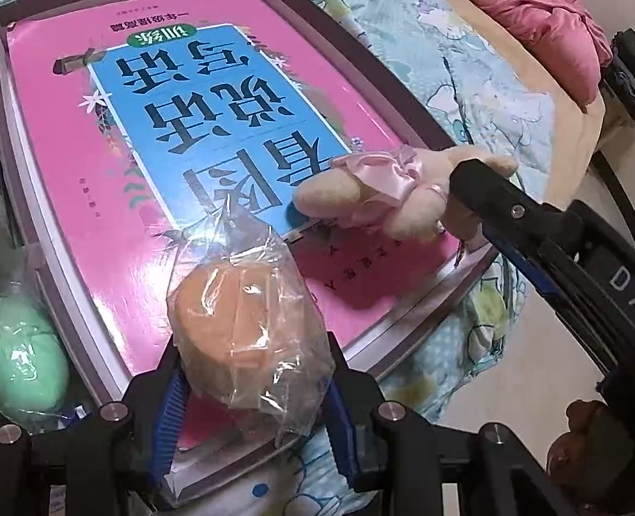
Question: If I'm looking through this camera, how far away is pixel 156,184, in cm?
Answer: 15.7 centimeters.

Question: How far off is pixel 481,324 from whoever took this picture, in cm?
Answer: 21.0 centimeters.

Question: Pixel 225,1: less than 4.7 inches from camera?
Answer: No.

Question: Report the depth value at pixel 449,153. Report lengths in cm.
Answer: 14.8 centimeters.

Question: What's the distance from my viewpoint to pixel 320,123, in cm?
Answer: 21.4 centimeters.

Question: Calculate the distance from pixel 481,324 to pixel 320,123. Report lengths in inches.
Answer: 6.3 inches.

